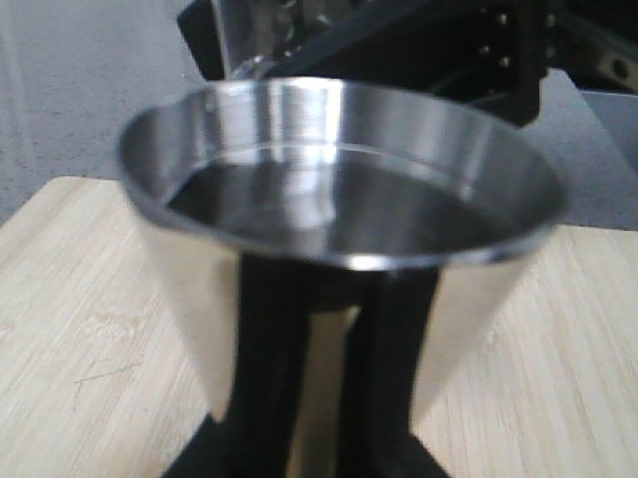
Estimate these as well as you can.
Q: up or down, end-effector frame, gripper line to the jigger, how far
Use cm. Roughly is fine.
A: Seen from the wrist camera, the jigger sits off the gripper axis vertically, at 4cm up.
